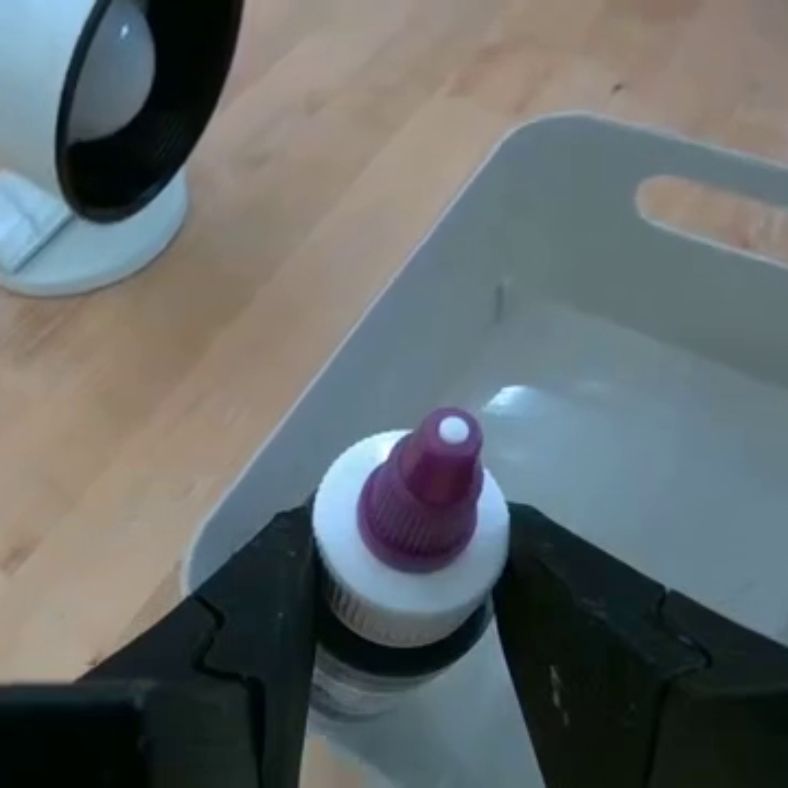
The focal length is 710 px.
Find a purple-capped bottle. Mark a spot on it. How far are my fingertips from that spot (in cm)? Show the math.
Where the fingertips would meet: pixel (397, 526), depth ≈ 11.0 cm
Purple-capped bottle: pixel (410, 522), depth ≈ 8.3 cm
Forward = object depth − fingertip depth = 8.3 − 11.0 = -2.7 cm
Right of the fingertips ≈ -0.1 cm
Down from the fingertips ≈ -0.5 cm
Distance = √(forward² + right² + down²) = √((-2.7)² + (-0.1)² + (-0.5)²) = 2.7 cm
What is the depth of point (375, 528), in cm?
8.7
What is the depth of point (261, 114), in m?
0.376
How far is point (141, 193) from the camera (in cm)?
28.1
